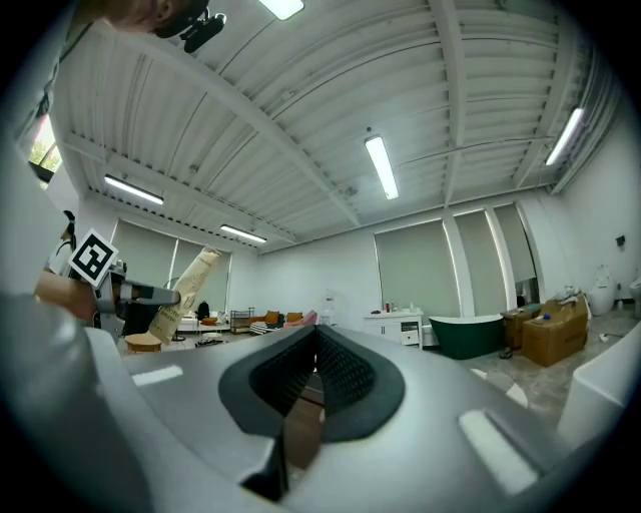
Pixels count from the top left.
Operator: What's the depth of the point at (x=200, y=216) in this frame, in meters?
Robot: I'd say 2.944 meters.
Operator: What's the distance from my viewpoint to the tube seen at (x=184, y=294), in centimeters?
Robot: Around 22.7 centimeters.
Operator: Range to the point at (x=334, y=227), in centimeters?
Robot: It's roughly 364.0 centimeters from the lens.
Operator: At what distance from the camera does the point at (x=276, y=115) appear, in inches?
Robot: 48.0 inches.
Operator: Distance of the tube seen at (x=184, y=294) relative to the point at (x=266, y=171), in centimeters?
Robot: Best guess: 219.0 centimeters.
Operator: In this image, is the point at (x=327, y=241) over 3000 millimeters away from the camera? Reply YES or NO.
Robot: YES.
